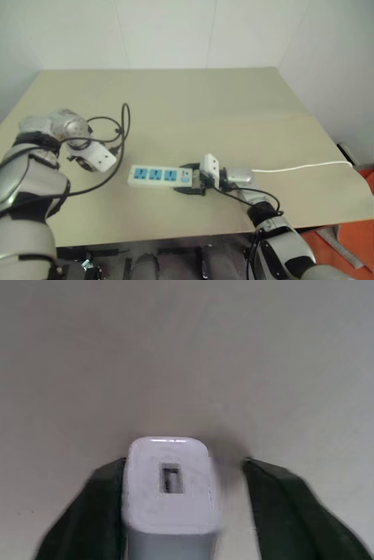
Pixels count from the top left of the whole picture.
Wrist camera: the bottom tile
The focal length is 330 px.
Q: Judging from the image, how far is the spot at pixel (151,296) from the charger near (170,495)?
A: About 4.8 cm, straight-line.
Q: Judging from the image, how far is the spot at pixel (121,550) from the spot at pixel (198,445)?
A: About 3.6 cm, straight-line.
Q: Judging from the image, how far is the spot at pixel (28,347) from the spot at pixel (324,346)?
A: About 7.4 cm, straight-line.
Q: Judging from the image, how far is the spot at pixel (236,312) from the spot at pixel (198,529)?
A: About 5.2 cm, straight-line.
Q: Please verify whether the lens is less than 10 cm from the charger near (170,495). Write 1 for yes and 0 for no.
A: 1
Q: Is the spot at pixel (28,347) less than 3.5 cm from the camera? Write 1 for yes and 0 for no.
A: 0
